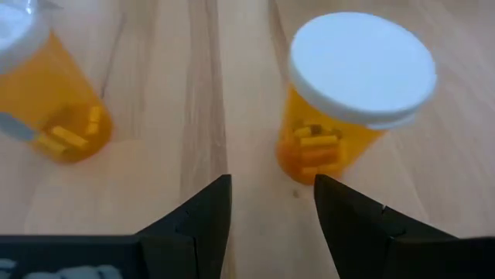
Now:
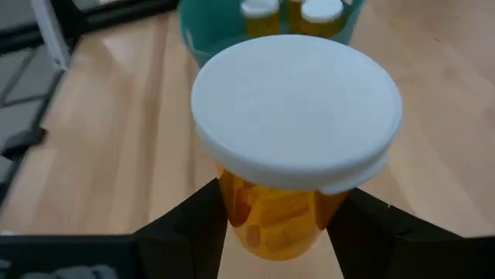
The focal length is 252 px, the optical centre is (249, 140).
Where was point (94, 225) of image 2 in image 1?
[127, 72]
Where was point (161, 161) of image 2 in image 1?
[226, 11]
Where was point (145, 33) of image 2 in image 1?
out of view
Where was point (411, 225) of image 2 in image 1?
on the gripper
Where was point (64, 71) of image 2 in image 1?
out of view
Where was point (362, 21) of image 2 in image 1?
out of view
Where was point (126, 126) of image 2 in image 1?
out of view
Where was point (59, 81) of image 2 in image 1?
out of view
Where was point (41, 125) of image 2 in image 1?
out of view
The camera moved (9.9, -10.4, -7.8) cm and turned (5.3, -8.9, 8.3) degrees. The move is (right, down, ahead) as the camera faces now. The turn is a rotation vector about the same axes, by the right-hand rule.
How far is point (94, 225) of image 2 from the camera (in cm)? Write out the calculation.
Same point in image 1: (127, 72)
Lens distortion: small
Corrected for the turn = (127, 72) rotated by (-5.3, 8.9, -8.3) degrees = (168, 114)
Parallax in y = 114 - 225 = -111 px
Pixels from centre = 114 - 140 = -26 px
Depth = (focal length * move down - pixels from centre * move ahead) / parallax = (252 * (-10.4) - (-26) * (-7.8)) / (-111) = (-2620.8 - 202.8) / (-111) = -2823.6 / (-111) = 25.4 cm
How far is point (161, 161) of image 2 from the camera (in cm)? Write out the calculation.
Same point in image 1: (226, 11)
Lens distortion: small
Corrected for the turn = (226, 11) rotated by (-5.3, 8.9, -8.3) degrees = (249, 42)
Parallax in y = 42 - 161 = -119 px
Pixels from centre = 42 - 140 = -98 px
Depth = (focal length * move down - pixels from centre * move ahead) / parallax = (252 * (-10.4) - (-98) * (-7.8)) / (-119) = (-2620.8 - 764.4) / (-119) = -3385.2 / (-119) = 28.4 cm
